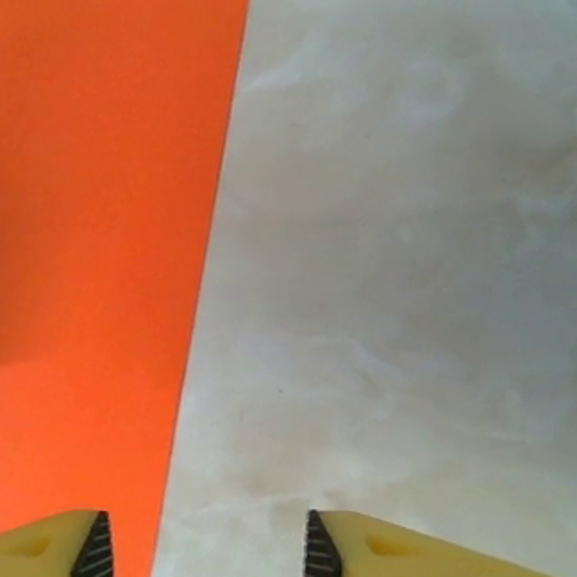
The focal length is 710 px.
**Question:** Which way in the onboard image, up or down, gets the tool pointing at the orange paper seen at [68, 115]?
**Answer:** Up.

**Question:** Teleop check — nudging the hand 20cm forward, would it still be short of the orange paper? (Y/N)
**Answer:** N.

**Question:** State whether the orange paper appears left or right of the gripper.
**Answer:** Left.

